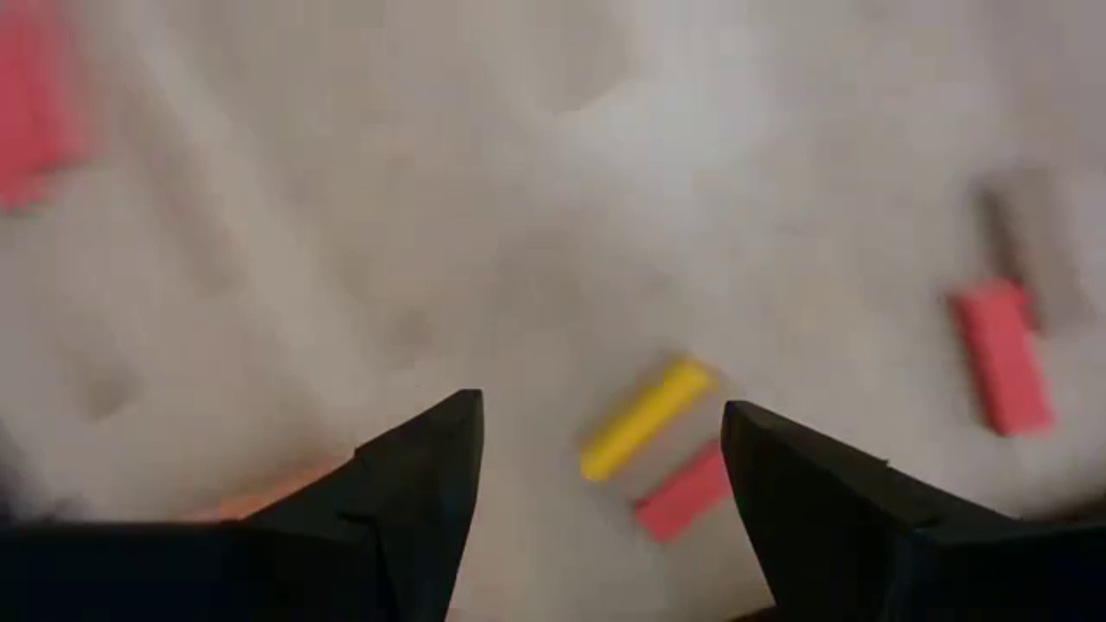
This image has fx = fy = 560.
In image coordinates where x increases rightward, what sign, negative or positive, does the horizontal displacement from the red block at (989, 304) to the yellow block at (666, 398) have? negative
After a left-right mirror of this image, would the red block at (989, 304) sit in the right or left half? left
